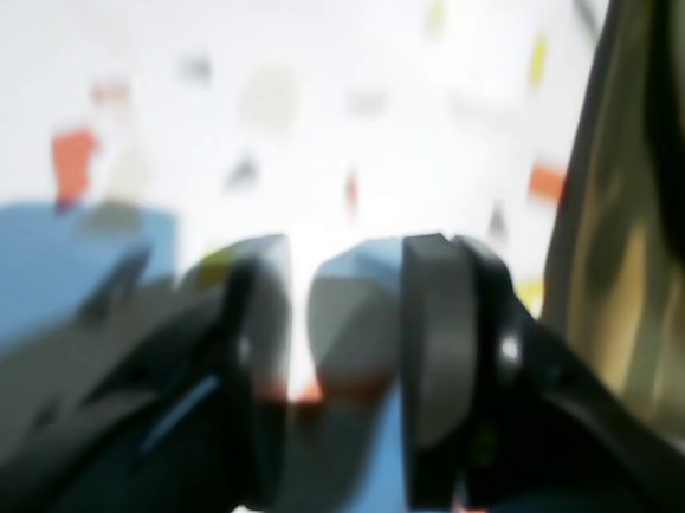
In the actual world, the spot at pixel <31, 67> is how far from the spot at pixel <8, 315> (cm)?
I get 5.3 cm.
Compute the depth of the spot at pixel <8, 315> in camera coordinates. In cm, please.
The depth is 13.4 cm.
depth from camera for the spot at pixel <128, 34>
In cm, please.
Maybe 14.9 cm.
What is the depth value of the spot at pixel <31, 67> (cm)?
About 14.5 cm from the camera.
i need the depth for the spot at pixel <252, 239>
In cm, please.
Looks like 14.4 cm.
How far back from the lens is the spot at pixel <626, 60> (cm)?
Approximately 16.4 cm.
